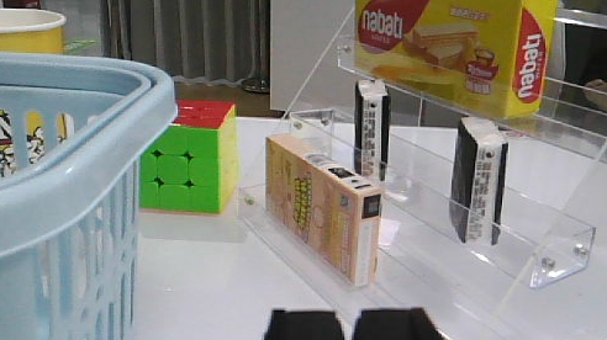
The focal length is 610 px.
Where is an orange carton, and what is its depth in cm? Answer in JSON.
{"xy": [323, 207], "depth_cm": 50.3}
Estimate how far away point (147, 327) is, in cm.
43.8
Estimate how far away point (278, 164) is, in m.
0.56
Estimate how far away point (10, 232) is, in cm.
19.1
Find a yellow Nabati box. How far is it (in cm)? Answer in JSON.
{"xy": [459, 21], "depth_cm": 45.9}
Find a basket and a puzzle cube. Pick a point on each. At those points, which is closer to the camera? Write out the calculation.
Basket: at (33, 244), depth ≈ 19.9 cm
Puzzle cube: at (190, 157), depth ≈ 58.0 cm
Depths: 19.9 < 58.0
Answer: basket
